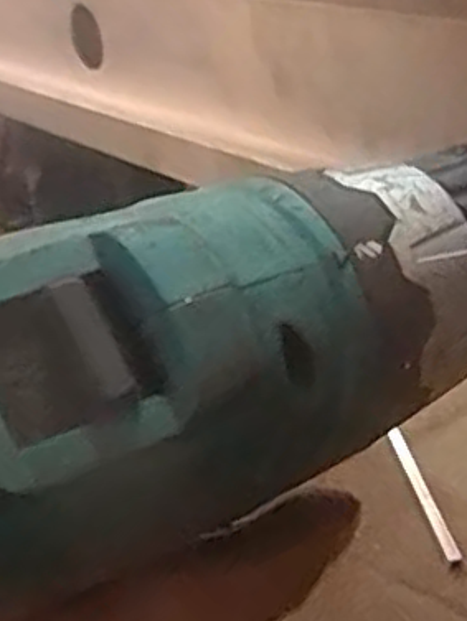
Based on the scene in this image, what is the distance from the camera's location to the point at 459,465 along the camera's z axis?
5.042ft

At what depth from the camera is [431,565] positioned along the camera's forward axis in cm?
130.3

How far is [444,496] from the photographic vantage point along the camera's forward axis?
1.466 metres

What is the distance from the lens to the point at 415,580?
1.279m

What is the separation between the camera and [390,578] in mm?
1284

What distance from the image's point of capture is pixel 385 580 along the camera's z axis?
4.212ft

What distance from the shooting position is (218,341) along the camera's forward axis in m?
0.125

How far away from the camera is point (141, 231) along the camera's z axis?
128 mm
